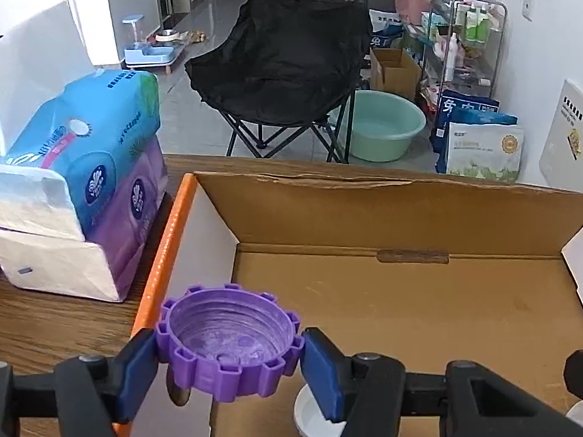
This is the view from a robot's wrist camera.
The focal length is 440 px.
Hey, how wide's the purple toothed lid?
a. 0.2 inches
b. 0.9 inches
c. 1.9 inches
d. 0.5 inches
c. 1.9 inches
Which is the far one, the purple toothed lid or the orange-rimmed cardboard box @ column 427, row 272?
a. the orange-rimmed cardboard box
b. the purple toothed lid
a. the orange-rimmed cardboard box
